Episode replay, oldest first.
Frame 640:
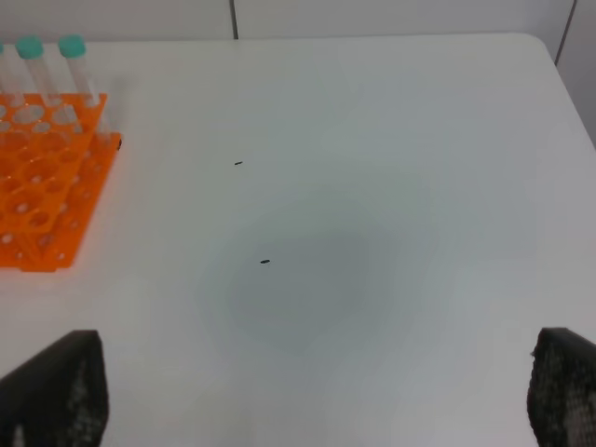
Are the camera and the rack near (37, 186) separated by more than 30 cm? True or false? True
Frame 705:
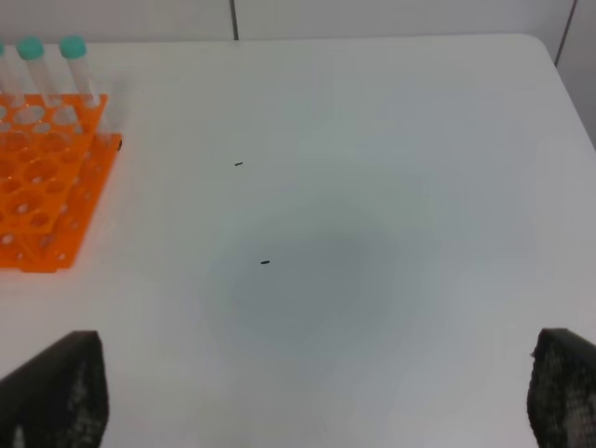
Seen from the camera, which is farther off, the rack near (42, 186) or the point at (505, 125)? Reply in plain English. The point at (505, 125) is the farther one.
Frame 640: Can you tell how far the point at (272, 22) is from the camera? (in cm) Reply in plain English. The point at (272, 22) sits about 68.5 cm away.
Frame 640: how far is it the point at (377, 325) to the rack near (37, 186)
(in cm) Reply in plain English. Best guess: 29.1 cm.
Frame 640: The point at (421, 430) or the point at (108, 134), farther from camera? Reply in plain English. The point at (108, 134) is the farther one.
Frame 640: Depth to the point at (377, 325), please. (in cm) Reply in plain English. Approximately 43.0 cm.
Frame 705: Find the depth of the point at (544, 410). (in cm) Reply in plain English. About 11.2 cm.
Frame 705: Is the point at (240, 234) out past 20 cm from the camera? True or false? True
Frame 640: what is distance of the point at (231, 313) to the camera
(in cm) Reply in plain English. I'd say 43.9 cm.
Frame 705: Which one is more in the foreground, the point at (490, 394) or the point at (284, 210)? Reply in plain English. Closer: the point at (490, 394)
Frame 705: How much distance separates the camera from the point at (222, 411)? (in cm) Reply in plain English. Close to 38.9 cm.
